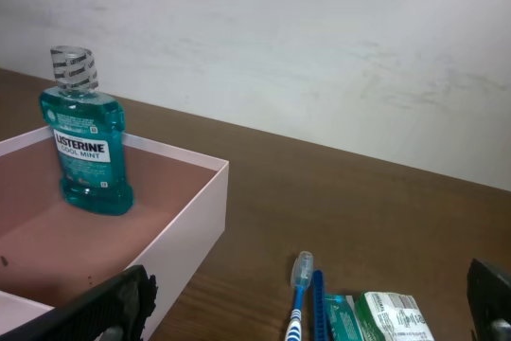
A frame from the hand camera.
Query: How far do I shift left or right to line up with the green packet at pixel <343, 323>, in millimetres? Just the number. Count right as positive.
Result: 39
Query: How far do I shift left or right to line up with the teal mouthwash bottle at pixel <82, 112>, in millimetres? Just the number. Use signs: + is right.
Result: -202
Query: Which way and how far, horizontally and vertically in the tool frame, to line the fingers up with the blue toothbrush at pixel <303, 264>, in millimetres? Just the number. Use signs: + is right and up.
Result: 5, -145
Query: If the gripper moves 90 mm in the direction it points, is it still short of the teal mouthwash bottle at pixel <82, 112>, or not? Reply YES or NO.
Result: YES
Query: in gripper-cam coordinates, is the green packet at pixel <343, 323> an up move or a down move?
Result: down
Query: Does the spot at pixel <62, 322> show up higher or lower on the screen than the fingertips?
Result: lower
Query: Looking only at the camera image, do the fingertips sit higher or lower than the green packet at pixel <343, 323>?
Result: higher
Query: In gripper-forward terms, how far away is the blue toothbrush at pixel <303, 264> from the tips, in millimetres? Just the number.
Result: 171
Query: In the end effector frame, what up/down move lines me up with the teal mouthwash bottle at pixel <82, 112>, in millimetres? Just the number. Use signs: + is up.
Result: 2
